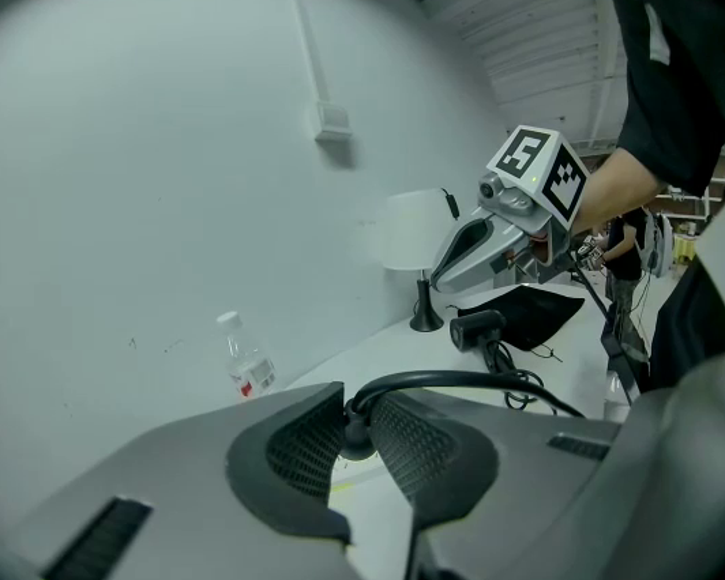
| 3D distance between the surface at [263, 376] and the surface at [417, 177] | 72.2cm |
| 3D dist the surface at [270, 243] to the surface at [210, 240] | 11.9cm |
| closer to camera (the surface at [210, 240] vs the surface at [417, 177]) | The surface at [210, 240] |
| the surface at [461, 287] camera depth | 20.3cm |
